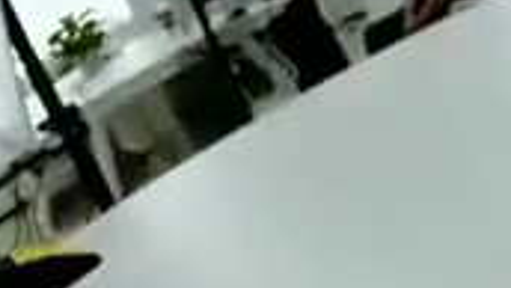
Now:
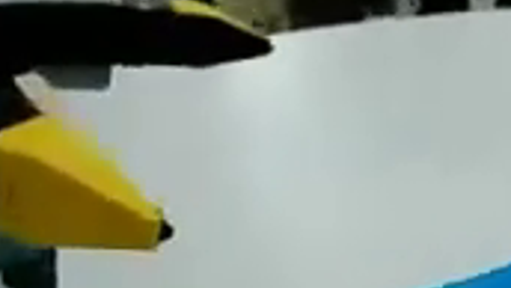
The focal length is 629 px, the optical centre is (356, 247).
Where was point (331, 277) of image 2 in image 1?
out of view
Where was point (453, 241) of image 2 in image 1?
out of view
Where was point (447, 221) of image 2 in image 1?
out of view
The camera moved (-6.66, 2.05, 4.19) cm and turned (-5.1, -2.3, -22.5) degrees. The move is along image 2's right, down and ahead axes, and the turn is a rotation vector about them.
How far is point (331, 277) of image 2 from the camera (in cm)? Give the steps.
Same point in image 1: out of view, so can't triangulate
Depth by eye ≈ 32.8 cm
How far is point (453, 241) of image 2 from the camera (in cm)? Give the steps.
Same point in image 1: out of view, so can't triangulate
Depth by eye ≈ 35.4 cm
